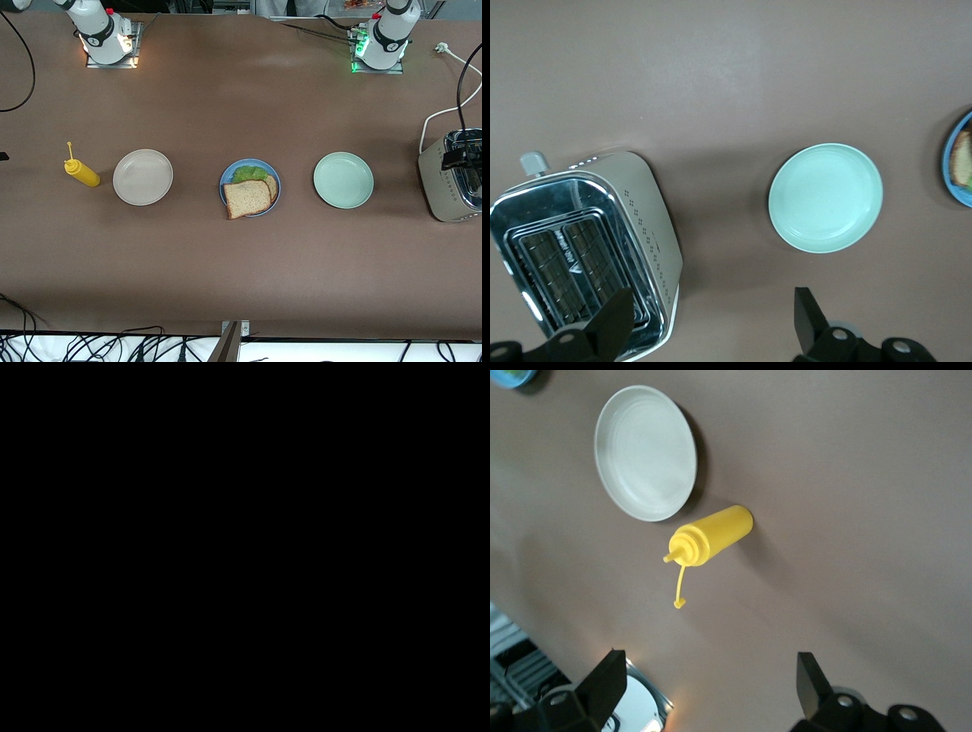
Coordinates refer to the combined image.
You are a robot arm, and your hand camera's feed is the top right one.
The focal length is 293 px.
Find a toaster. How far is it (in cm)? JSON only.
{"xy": [558, 227], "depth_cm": 32.0}
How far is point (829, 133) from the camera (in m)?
0.493
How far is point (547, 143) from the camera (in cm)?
47.6
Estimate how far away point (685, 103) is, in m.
0.470
